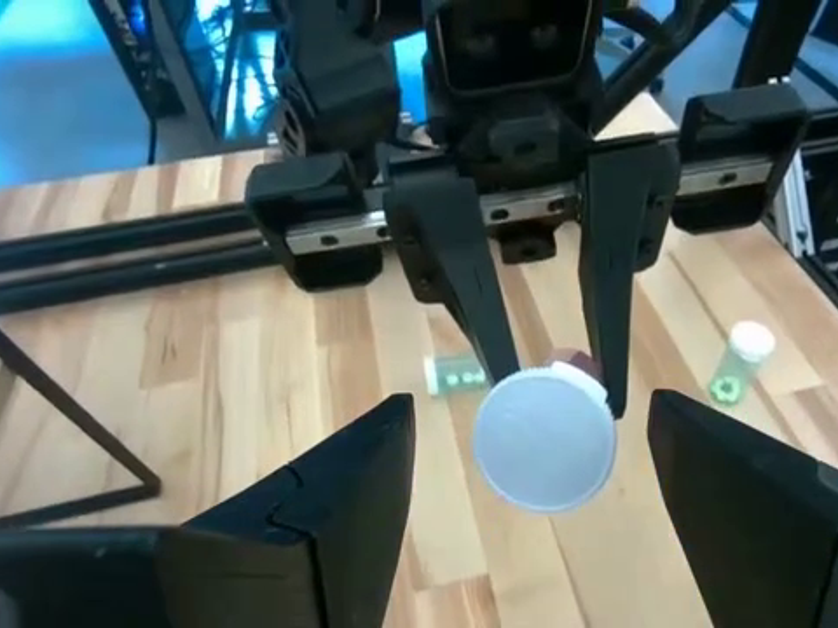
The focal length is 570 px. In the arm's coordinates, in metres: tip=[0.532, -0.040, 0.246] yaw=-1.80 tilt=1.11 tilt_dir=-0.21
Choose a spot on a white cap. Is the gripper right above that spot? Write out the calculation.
White cap: at (545, 433)
Spot straight below the gripper: (531, 417)
Gap right in the image ≈ 0.002 m
Gap up in the image ≈ -0.006 m
Image right, in the arm's axes = (cos(yaw), sin(yaw)) = (cos(-1.80), sin(-1.80)) = (-0.227, -0.974)
Image up, in the arm's axes = (-sin(yaw), cos(yaw)) = (0.974, -0.227)
Move = gap right × image right + gap up × image up = 0.002 × (-0.227, -0.974) + (-0.006) × (0.974, -0.227) = (-0.006, -0.001) m
New position = tip + move = (0.532, -0.040) + (-0.006, -0.001) = (0.526, -0.041) m
Distance to move = √((-0.006)² + (-0.001)²) = 0.006 m
Lined up (within 0.02 m)? 0.006 < 0.02, so yes
